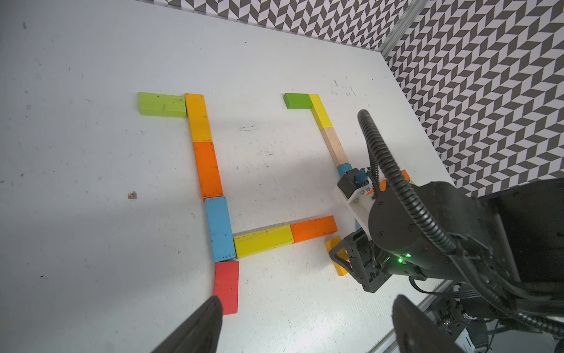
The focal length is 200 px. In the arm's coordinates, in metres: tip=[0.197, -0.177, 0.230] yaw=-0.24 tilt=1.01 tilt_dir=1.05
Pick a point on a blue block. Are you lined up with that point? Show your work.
Blue block: at (216, 204)
Going straight down, the gripper lands at: (233, 298)
Error right in the image ~ -0.042 m
Error up in the image ~ 0.114 m
Image right, in the arm's axes = (cos(yaw), sin(yaw)) = (cos(-0.24), sin(-0.24)) = (0.971, -0.238)
Image up, in the arm's axes = (-sin(yaw), cos(yaw)) = (0.238, 0.971)
Move = error right * image right + error up * image up = -0.042 * (0.971, -0.238) + 0.114 * (0.238, 0.971) = (-0.014, 0.121) m
Target = tip + move = (0.197, -0.177) + (-0.014, 0.121) = (0.183, -0.056) m
Distance to move = sqrt((-0.014)**2 + 0.121**2) = 0.122 m
Lined up (within 0.02 m)? 0.122 >= 0.02, so no
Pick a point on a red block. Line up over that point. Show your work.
Red block: at (226, 289)
Going straight down, the gripper lands at: (233, 298)
Error right in the image ~ -0.011 m
Error up in the image ~ 0.010 m
Image right, in the arm's axes = (cos(yaw), sin(yaw)) = (cos(-0.24), sin(-0.24)) = (0.971, -0.238)
Image up, in the arm's axes = (-sin(yaw), cos(yaw)) = (0.238, 0.971)
Move = error right * image right + error up * image up = -0.011 * (0.971, -0.238) + 0.010 * (0.238, 0.971) = (-0.008, 0.012) m
Target = tip + move = (0.197, -0.177) + (-0.008, 0.012) = (0.189, -0.165) m
Distance to move = sqrt((-0.008)**2 + 0.012**2) = 0.014 m
Lined up before moving (within 0.02 m)? 0.014 < 0.02, so yes
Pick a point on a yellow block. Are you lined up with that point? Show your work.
Yellow block: at (251, 243)
Going straight down, the gripper lands at: (233, 298)
Error right in the image ~ 0.016 m
Error up in the image ~ 0.068 m
Image right, in the arm's axes = (cos(yaw), sin(yaw)) = (cos(-0.24), sin(-0.24)) = (0.971, -0.238)
Image up, in the arm's axes = (-sin(yaw), cos(yaw)) = (0.238, 0.971)
Move = error right * image right + error up * image up = 0.016 * (0.971, -0.238) + 0.068 * (0.238, 0.971) = (0.032, 0.062) m
Target = tip + move = (0.197, -0.177) + (0.032, 0.062) = (0.229, -0.115) m
Distance to move = sqrt(0.032**2 + 0.062**2) = 0.070 m
Lined up (within 0.02 m)? 0.070 >= 0.02, so no
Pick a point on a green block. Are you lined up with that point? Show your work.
Green block: at (157, 104)
Going straight down, the gripper lands at: (233, 298)
Error right in the image ~ -0.154 m
Error up in the image ~ 0.250 m
Image right, in the arm's axes = (cos(yaw), sin(yaw)) = (cos(-0.24), sin(-0.24)) = (0.971, -0.238)
Image up, in the arm's axes = (-sin(yaw), cos(yaw)) = (0.238, 0.971)
Move = error right * image right + error up * image up = -0.154 * (0.971, -0.238) + 0.250 * (0.238, 0.971) = (-0.090, 0.279) m
Target = tip + move = (0.197, -0.177) + (-0.090, 0.279) = (0.107, 0.102) m
Distance to move = sqrt((-0.090)**2 + 0.279**2) = 0.293 m
Lined up (within 0.02 m)? 0.293 >= 0.02, so no
